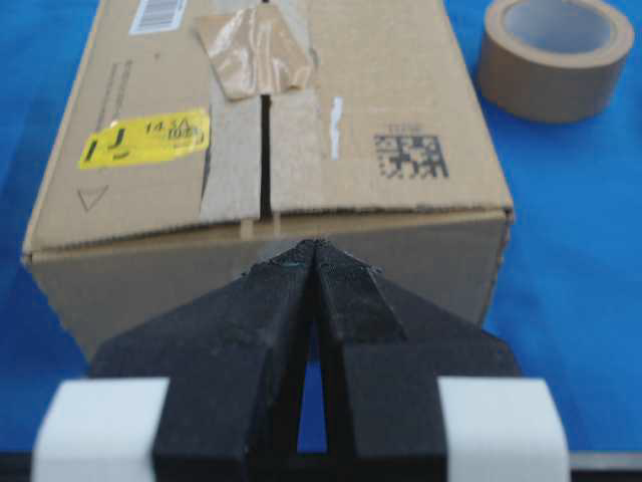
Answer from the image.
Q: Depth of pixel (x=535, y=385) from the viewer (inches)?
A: Approximately 2.7 inches.
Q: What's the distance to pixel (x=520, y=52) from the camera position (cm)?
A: Close to 42.8 centimetres.
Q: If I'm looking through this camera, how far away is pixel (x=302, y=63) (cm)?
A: About 31.6 centimetres from the camera.
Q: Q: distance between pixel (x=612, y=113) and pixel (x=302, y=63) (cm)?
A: Roughly 25.3 centimetres in a straight line.
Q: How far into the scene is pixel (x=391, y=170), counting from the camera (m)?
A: 0.265 metres from the camera.
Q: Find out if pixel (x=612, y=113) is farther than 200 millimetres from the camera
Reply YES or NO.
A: YES.
